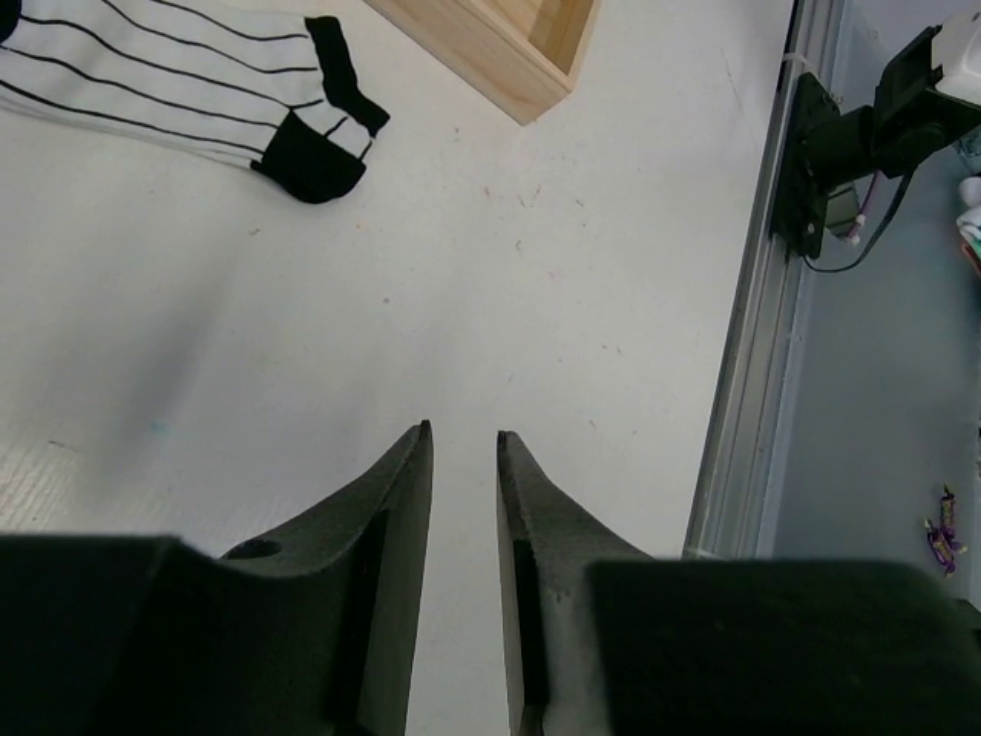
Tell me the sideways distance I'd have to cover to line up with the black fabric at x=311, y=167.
Best guess: 86 millimetres to the left.
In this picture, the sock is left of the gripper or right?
Left, judging by the image.
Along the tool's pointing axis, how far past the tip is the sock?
216 millimetres.
